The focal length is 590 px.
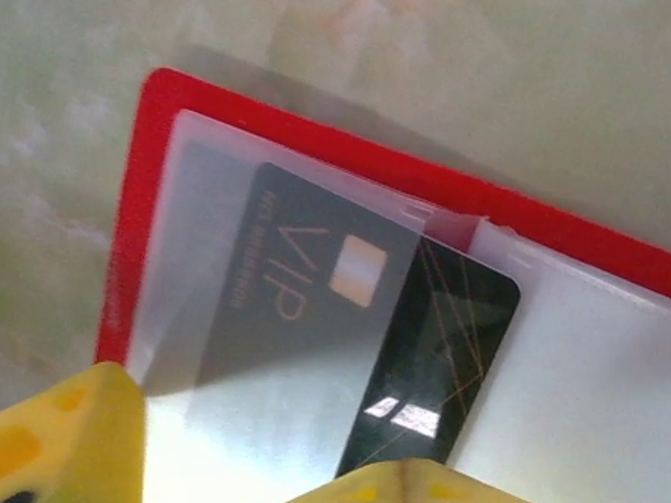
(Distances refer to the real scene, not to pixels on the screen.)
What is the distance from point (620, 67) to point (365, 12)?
0.05m

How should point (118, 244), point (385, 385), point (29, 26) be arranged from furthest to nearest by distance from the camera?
point (29, 26)
point (118, 244)
point (385, 385)

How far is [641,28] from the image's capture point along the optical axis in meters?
0.09

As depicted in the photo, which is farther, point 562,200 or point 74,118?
point 74,118

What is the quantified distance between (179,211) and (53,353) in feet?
0.24

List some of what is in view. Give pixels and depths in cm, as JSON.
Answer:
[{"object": "dark card", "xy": [433, 334], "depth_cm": 10.0}, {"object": "wallet", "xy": [659, 382], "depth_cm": 8.3}]

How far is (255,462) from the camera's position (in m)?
0.12

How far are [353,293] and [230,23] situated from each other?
0.208ft

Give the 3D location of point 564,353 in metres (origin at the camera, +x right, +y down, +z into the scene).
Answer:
(0.036, 0.016, 0.090)

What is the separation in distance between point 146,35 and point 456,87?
77 millimetres

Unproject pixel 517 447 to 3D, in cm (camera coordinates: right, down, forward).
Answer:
(3.0, 3.3, 9.5)

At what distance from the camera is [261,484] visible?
12.1 cm

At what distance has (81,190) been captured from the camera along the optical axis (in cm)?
15.7

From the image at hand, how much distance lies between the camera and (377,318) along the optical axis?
105 mm

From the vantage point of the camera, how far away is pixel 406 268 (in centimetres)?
10.1

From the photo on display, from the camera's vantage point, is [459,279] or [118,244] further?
[118,244]

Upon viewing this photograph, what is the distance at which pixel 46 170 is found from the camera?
163 mm

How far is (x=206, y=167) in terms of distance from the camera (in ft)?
0.40
